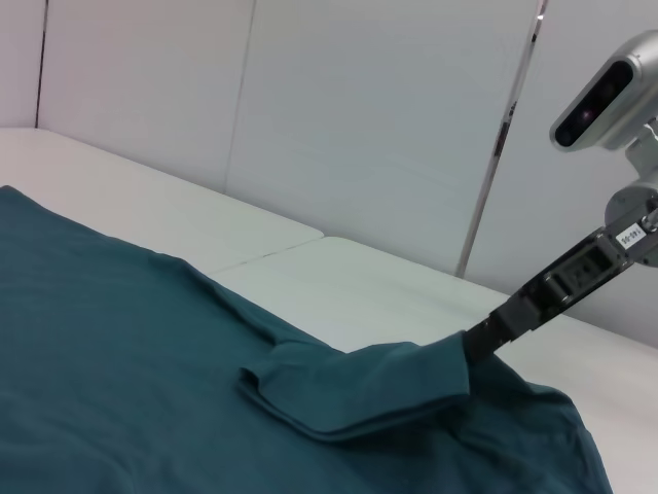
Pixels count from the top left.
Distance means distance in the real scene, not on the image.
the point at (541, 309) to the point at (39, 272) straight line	402 mm
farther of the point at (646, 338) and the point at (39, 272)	the point at (646, 338)
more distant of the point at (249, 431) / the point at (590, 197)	the point at (590, 197)
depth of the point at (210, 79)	913 mm
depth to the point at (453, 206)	791 mm
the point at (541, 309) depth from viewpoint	379 mm
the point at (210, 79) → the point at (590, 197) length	540 mm
